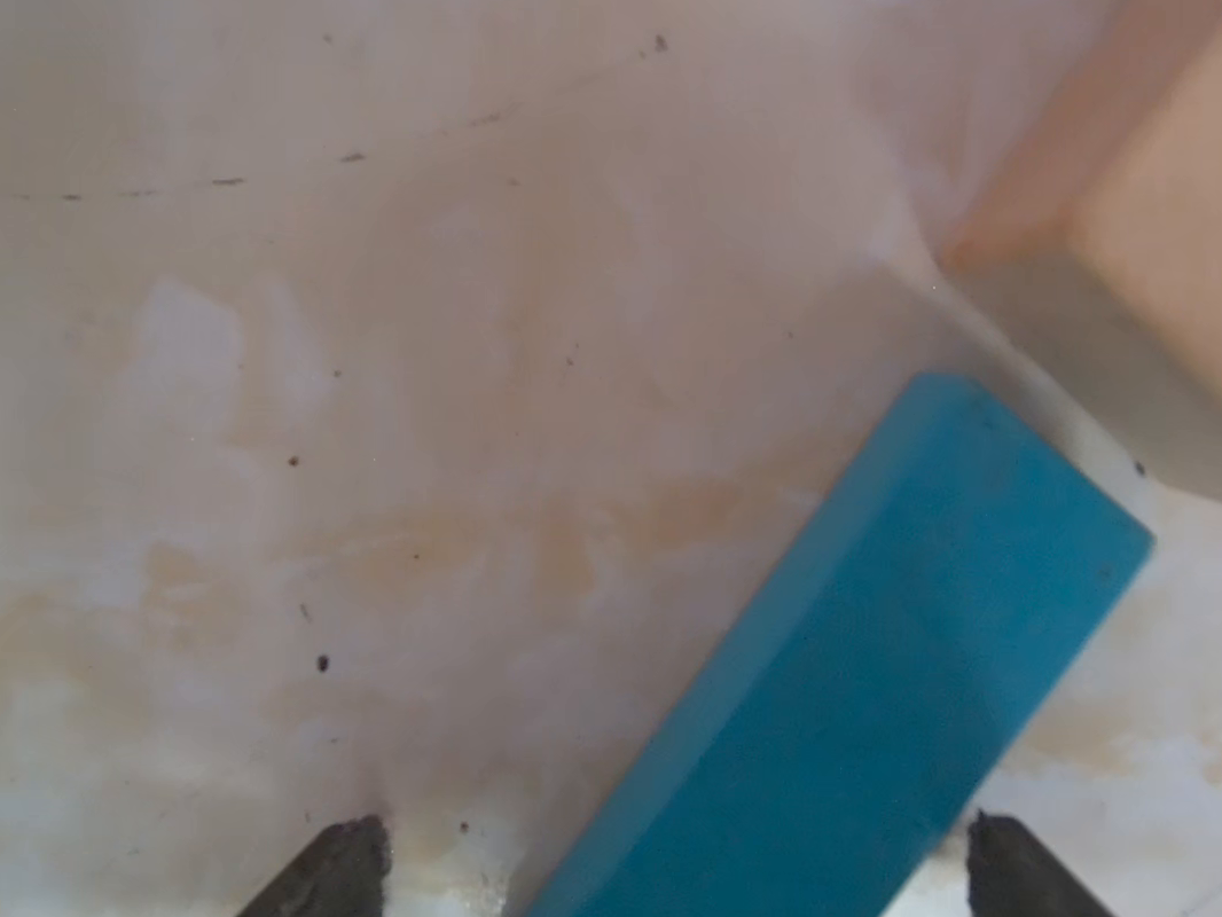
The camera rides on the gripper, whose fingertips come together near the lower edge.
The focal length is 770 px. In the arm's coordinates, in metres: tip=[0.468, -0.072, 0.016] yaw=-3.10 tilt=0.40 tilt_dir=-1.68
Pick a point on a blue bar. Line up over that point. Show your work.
Blue bar: pixel (839, 702)
Spot straight below the gripper: (659, 866)
Gap right in the picture: about 0.018 m
Gap up in the picture: about 0.024 m
Picture right, in the arm's axes = (cos(yaw), sin(yaw)) = (cos(-3.10), sin(-3.10)) = (-0.999, -0.042)
Picture up, in the arm's axes = (-sin(yaw), cos(yaw)) = (0.042, -0.999)
Move = gap right * picture right + gap up * picture up = 0.018 * (-0.999, -0.042) + 0.024 * (0.042, -0.999) = (-0.017, -0.025) m
Target = tip + move = (0.468, -0.072) + (-0.017, -0.025) = (0.451, -0.097) m
Length of the move = sqrt((-0.017)^2 + (-0.025)^2) = 0.030 m
Lined up before moving (within 0.02 m)? 0.030 >= 0.02, so no
